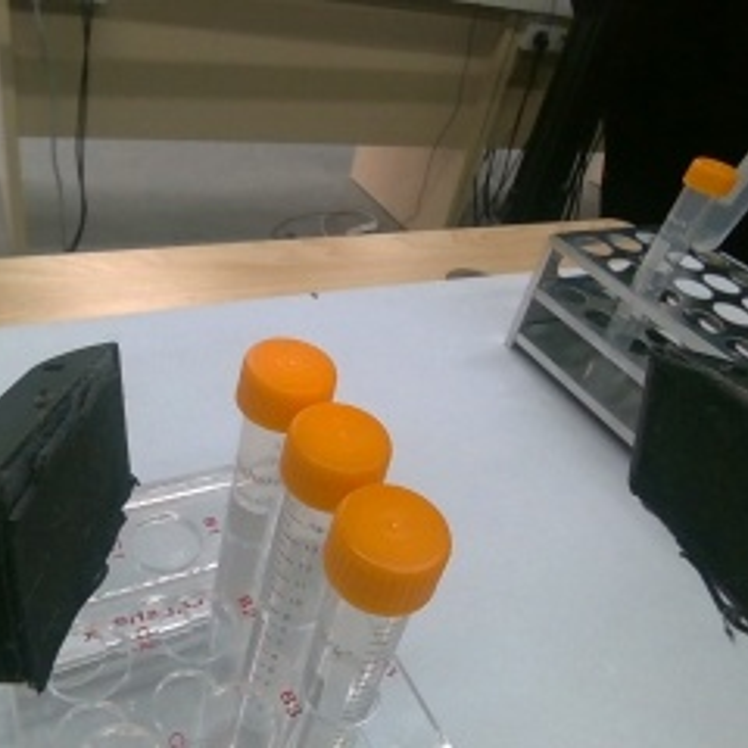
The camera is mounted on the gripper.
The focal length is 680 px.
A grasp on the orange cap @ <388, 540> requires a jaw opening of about 0.020 m.
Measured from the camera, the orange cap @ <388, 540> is 0.113 m away.
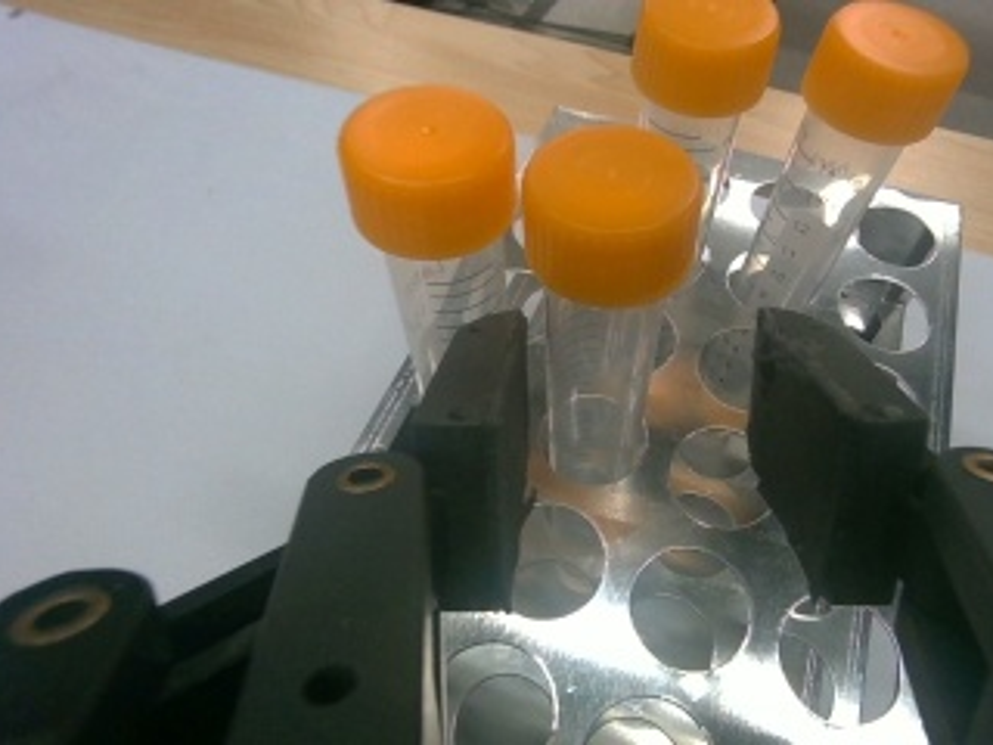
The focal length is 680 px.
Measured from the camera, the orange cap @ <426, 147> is 0.077 m away.
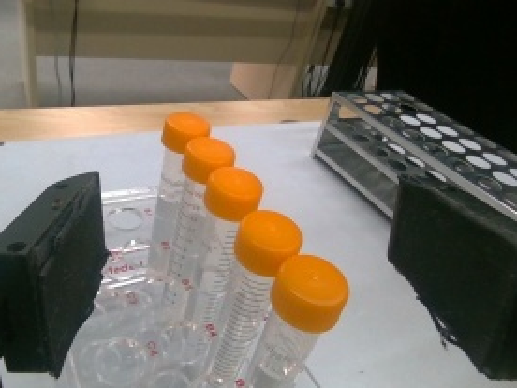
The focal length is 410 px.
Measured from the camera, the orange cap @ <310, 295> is 0.112 m away.
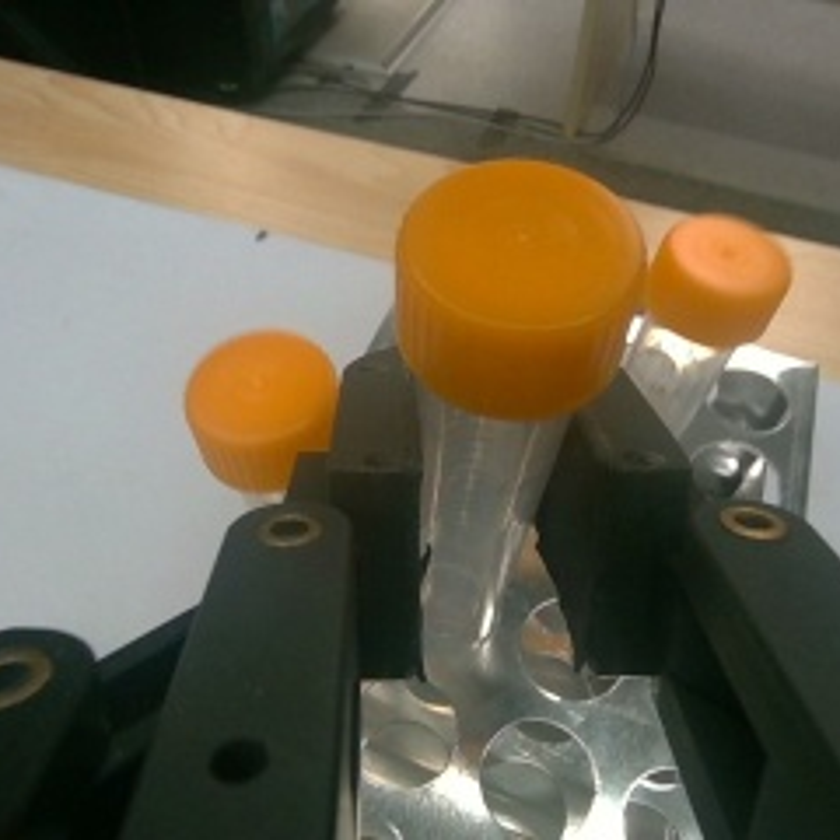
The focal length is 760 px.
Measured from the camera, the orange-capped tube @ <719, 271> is 0.117 m away.
